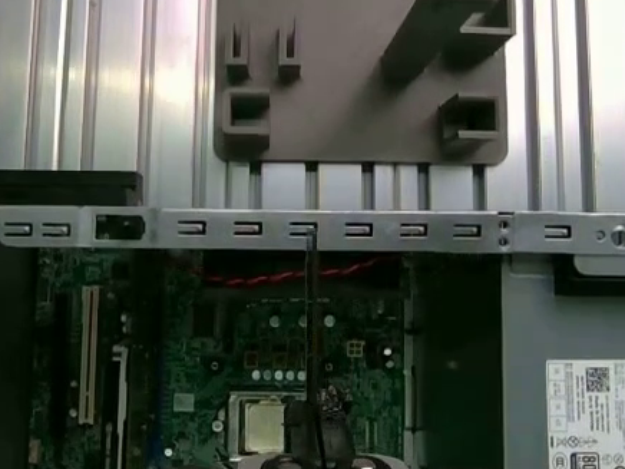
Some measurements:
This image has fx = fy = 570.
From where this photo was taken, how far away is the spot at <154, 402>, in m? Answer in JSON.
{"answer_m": 0.350}

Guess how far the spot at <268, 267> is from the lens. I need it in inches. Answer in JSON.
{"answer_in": 9.4}

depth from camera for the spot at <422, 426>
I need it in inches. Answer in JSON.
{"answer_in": 15.0}

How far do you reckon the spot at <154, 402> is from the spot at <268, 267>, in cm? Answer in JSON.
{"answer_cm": 16.4}

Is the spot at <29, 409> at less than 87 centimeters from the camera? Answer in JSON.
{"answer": true}

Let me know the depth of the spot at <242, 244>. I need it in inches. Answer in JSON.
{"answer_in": 8.8}

